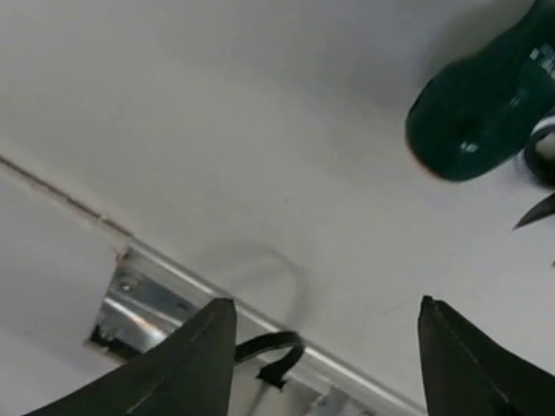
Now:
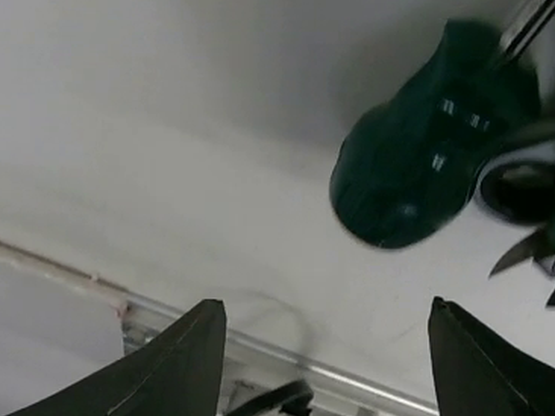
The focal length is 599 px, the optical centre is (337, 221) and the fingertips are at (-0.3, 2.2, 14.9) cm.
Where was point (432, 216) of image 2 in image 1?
[498, 151]
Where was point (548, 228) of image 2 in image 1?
out of view
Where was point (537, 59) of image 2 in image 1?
out of view
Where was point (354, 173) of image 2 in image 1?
[437, 106]
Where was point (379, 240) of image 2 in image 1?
[444, 169]
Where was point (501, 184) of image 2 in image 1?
[535, 153]
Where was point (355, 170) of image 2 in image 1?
[439, 103]
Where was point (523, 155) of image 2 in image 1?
out of view
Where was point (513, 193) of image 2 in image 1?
[543, 163]
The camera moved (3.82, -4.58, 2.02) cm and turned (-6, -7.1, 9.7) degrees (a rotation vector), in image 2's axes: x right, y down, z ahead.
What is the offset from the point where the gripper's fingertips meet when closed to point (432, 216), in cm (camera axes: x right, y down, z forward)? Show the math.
Same point in image 1: (498, 151)
Lens distortion: small
Without the rotation = (498, 151) rotated by (6, 7.1, -9.7) degrees = (564, 48)
Shift in y = 48 - 216 = -168 px
Pixels from centre = 48 - 221 = -173 px
Depth = (focal length * move down - pixels from centre * move ahead) / shift = (599 * (-4.58) - (-173) * 2.02) / (-168) = (-2743.42 - (-349.46)) / (-168) = -2393.96 / (-168) = 14.2 cm
Right of the camera = (x - centre x) * depth / focal length = (432 - 337) * 14.2 / 599 = 2.3 cm
Down from the camera = (y - centre y) * depth / focal length = (216 - 221) * 14.2 / 599 = -0.1 cm
From the fingertips = (right, down, depth) - fingertips = (2.3, -0.1, 14.2) - (-0.3, 2.2, 14.9) = (2.6, -2.3, -0.7) cm
Would closing now pinch that exact spot? no
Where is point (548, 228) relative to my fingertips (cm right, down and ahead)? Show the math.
Same point in image 1: out of view, so can't triangulate
Depth by eye: about 14.7 cm
Right of the camera = (x - centre x) * depth / focal length = (548 - 337) * 14.7 / 599 = 5.2 cm
Down from the camera = (y - centre y) * depth / focal length = (228 - 221) * 14.7 / 599 = 0.2 cm
From the fingertips = (right, down, depth) - fingertips = (5.2, 0.2, 14.7) - (-0.3, 2.2, 14.9) = (5.5, -2.0, -0.2) cm
Would closing now pinch that exact spot? no
